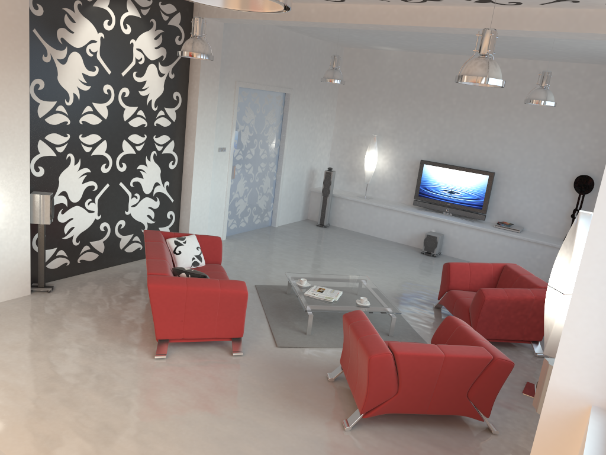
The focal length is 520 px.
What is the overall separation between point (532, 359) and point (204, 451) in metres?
3.78

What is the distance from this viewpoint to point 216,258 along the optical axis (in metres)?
6.32

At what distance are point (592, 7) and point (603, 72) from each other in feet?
14.4

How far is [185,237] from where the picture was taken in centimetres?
609

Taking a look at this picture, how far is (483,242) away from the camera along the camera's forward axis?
9.08m

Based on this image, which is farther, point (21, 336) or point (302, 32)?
point (302, 32)

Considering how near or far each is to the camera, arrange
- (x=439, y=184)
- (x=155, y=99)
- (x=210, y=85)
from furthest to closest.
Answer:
(x=439, y=184)
(x=210, y=85)
(x=155, y=99)

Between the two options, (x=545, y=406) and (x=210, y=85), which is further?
(x=210, y=85)

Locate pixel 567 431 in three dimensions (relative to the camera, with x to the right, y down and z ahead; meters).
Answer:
(1.30, 1.00, 2.58)

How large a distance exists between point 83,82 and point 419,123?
245 inches

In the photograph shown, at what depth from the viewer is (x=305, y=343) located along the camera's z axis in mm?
5389

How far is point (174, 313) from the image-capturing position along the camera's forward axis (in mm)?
4798

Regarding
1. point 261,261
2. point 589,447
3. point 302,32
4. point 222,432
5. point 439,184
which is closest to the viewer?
point 589,447

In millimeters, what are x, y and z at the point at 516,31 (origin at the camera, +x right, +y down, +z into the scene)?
(2064, -1887, 5064)

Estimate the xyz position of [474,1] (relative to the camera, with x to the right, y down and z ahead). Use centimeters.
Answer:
(161, -212, 492)

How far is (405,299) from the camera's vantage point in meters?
7.03

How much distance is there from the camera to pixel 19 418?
3.74 metres

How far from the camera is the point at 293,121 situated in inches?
380

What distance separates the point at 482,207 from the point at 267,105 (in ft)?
13.8

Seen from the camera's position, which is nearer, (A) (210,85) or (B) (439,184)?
(A) (210,85)

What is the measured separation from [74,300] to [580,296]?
506 centimetres

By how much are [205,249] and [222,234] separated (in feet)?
7.85

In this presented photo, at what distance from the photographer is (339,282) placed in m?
6.47
